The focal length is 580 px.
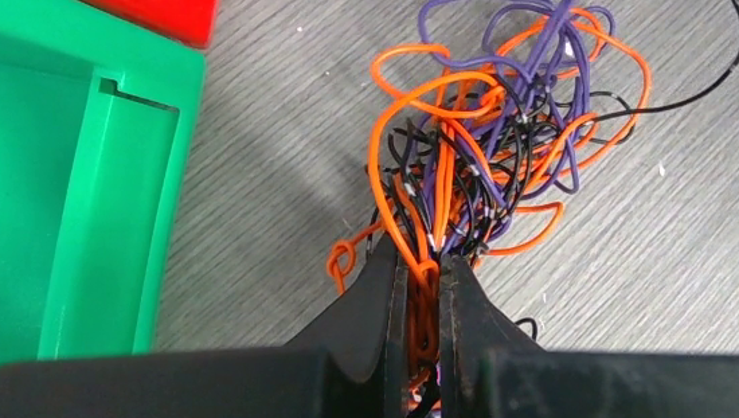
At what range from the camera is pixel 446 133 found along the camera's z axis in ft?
0.494

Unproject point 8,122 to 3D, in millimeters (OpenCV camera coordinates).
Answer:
(-97, -24, 168)

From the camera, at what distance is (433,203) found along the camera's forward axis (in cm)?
14.5

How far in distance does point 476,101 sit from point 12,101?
0.419 ft

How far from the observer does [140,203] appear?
0.474 feet

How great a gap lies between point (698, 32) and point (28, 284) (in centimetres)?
24.7

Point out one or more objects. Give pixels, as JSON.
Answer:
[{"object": "tangled cables", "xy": [496, 145]}]

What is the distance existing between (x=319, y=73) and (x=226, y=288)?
73 mm

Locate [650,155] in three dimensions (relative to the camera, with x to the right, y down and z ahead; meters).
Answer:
(0.111, -0.021, 0.216)

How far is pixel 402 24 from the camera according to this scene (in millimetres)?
191

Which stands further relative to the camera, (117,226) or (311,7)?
(311,7)

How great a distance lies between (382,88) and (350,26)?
0.073ft

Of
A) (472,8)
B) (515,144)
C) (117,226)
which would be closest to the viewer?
(117,226)

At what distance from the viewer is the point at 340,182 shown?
19.1 cm

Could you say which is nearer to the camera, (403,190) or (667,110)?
(403,190)

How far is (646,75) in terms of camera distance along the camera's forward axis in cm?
20.9

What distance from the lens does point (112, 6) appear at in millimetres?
126

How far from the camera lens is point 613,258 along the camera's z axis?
216 mm
